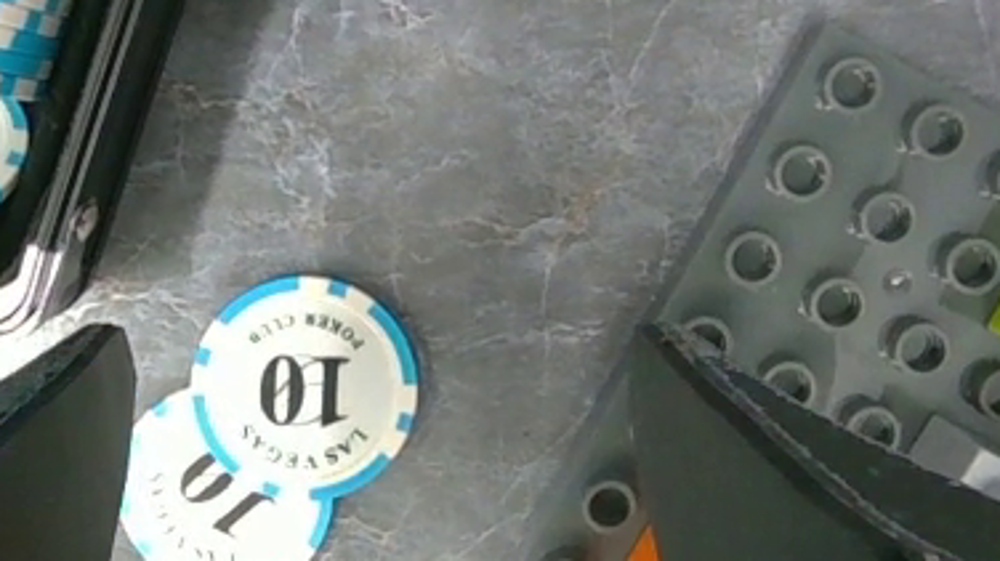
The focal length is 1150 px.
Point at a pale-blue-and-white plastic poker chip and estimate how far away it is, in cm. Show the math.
Pixel: (307, 368)
Opposite edges: (192, 375), (417, 396)
Size in the image = sqrt((417 - 192)^2 + (396 - 375)^2) = 226 px
True size: about 4.0 cm
Distance from the camera = focal length * true size / size in the image = 1150 * 4.0 / 226 = 20.4 cm
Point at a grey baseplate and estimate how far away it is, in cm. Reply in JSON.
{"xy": [892, 184], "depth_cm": 18.9}
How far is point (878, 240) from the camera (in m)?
0.187
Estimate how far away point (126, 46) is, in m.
0.168
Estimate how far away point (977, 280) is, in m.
0.187
